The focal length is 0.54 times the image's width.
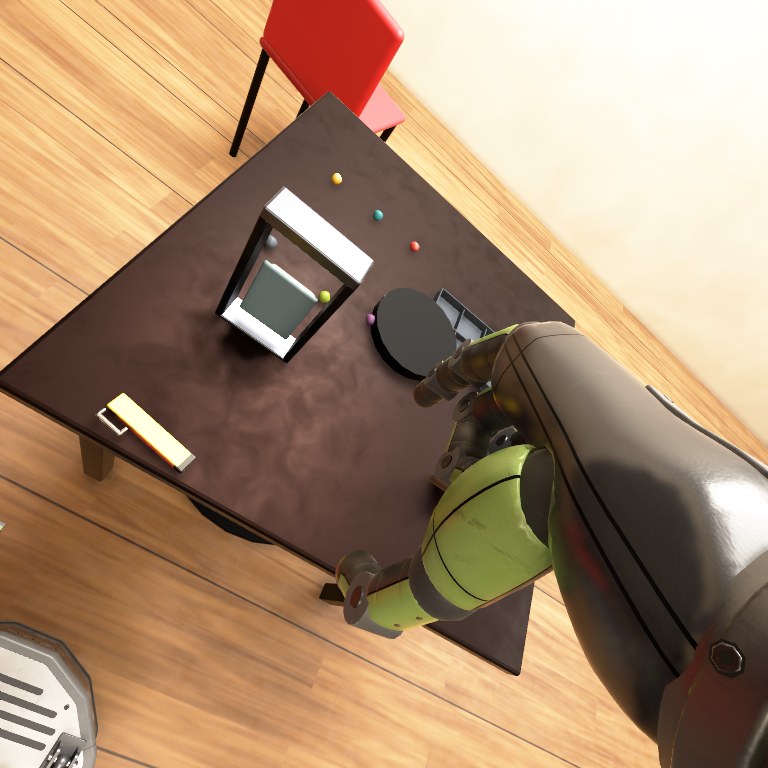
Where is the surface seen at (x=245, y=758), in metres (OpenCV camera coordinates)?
(-0.358, 0.967, 1.108)

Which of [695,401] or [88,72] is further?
[695,401]

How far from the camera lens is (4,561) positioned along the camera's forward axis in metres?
0.997

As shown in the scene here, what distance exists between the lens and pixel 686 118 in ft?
7.460

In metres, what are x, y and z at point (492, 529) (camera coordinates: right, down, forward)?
(0.024, 0.032, 0.096)

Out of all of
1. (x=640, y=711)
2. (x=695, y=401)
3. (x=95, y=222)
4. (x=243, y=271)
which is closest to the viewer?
(x=640, y=711)

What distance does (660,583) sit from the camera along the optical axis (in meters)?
0.063

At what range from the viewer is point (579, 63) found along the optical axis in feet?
7.417

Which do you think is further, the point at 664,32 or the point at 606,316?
the point at 606,316

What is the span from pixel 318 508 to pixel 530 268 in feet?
8.037

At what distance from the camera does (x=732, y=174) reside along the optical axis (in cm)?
238.5

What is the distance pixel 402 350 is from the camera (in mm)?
833

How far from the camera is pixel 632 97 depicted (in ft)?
7.507

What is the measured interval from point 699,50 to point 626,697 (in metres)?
2.986

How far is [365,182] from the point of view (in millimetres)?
992

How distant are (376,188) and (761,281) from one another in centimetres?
301.0

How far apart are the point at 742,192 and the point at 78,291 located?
3262mm

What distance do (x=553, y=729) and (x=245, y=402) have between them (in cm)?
182.1

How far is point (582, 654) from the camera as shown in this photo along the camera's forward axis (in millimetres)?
1834

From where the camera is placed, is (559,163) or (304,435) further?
(559,163)

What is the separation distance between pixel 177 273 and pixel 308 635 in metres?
1.116

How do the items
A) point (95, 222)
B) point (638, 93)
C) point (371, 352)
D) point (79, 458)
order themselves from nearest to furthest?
point (371, 352), point (79, 458), point (95, 222), point (638, 93)

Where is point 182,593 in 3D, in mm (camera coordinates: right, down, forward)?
(-544, 565, 1157)
